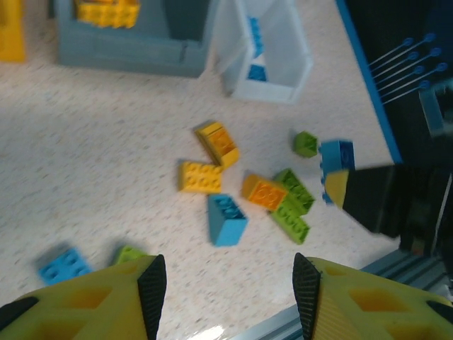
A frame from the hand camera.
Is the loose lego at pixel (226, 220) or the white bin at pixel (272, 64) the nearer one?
Looks like the loose lego.
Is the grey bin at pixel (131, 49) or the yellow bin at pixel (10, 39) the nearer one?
Looks like the yellow bin.
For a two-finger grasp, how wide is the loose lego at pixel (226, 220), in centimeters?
Just about 4.7 centimeters.
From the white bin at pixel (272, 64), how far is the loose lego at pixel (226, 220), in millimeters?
Looks like 288 millimeters.
